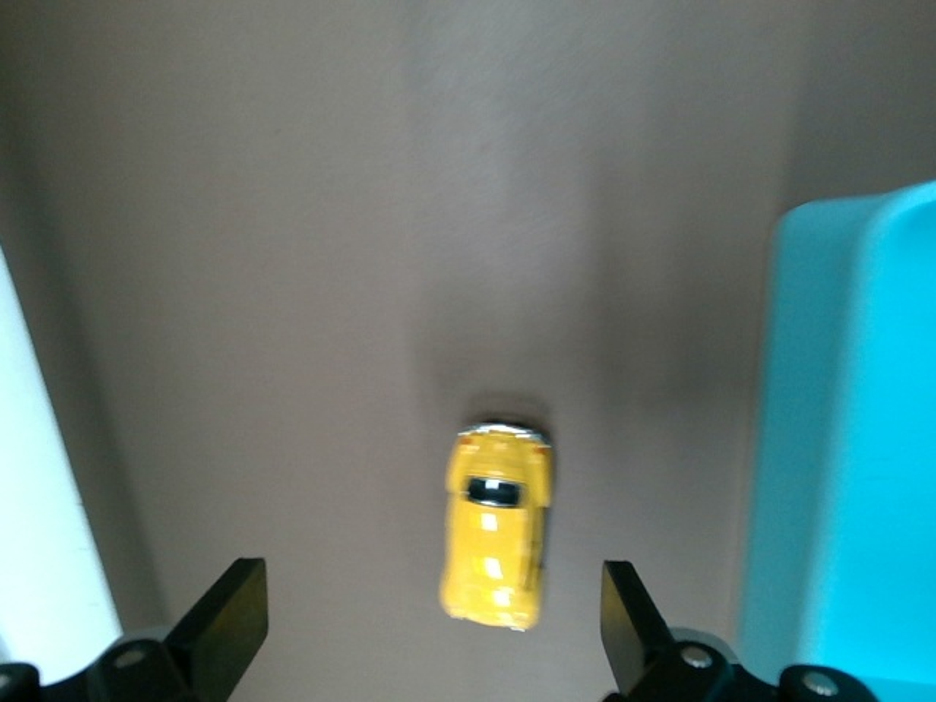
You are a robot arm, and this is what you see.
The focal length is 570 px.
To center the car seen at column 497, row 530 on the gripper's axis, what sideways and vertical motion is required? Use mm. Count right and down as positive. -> 21, 22
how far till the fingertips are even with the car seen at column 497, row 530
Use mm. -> 85
